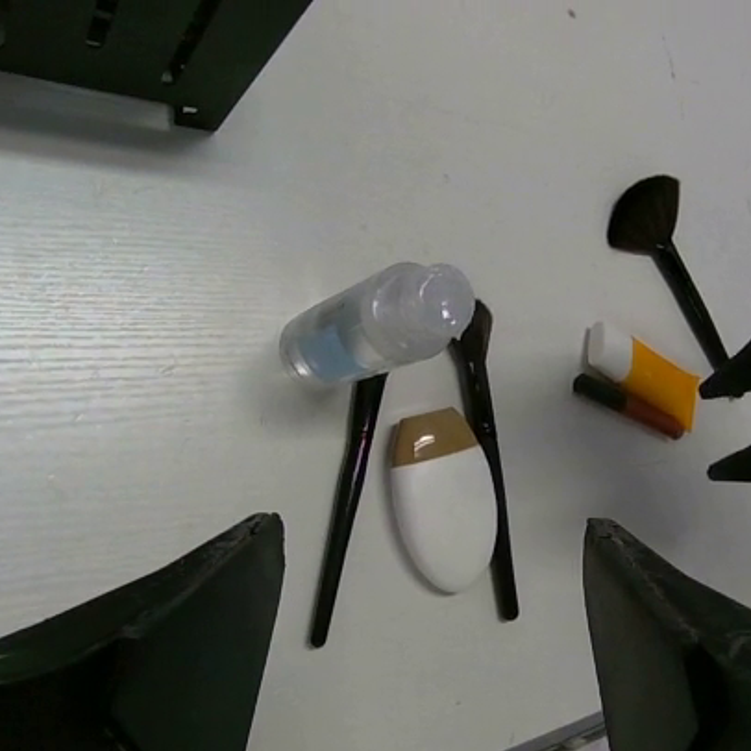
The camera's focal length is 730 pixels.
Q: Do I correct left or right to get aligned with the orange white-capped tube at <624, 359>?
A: right
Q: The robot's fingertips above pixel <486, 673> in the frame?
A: yes
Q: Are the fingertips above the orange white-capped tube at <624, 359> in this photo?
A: no
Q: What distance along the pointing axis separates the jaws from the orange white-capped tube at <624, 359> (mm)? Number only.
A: 273
